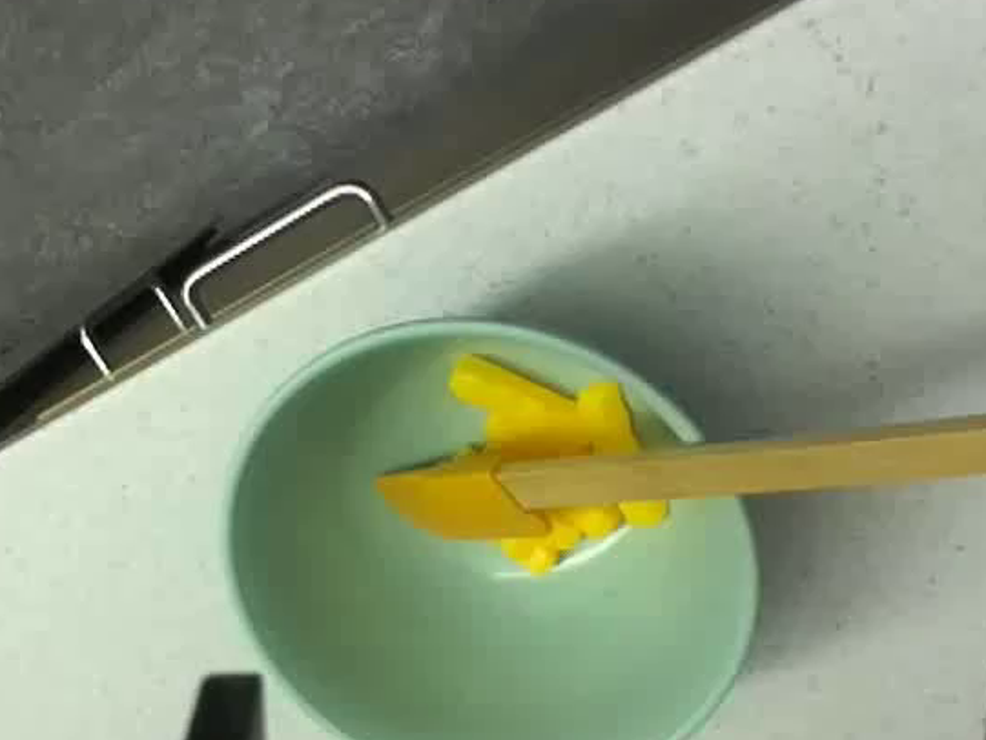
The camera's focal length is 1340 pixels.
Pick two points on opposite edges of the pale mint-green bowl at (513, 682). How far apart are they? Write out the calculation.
Actual size: about 16.2 cm
Edge pixels: (234, 471), (746, 642)
Apparent size = sqrt((746 - 234)^2 + (642 - 471)^2) = 540 px
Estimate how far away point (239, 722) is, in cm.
14.3
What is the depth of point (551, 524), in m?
0.426
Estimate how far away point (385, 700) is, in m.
0.445
